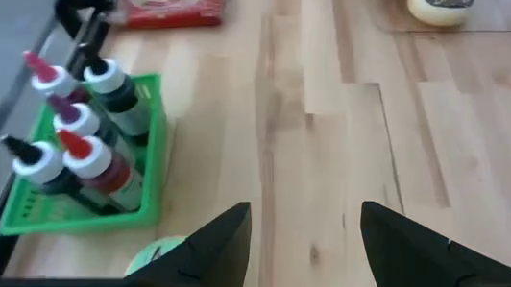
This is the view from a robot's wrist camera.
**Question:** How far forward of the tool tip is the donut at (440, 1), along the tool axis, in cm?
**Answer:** 33.0

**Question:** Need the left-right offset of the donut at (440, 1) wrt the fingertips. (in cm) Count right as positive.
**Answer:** +18.8

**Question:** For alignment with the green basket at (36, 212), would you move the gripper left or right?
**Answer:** left

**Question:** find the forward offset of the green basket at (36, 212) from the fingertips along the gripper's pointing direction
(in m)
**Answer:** 0.122

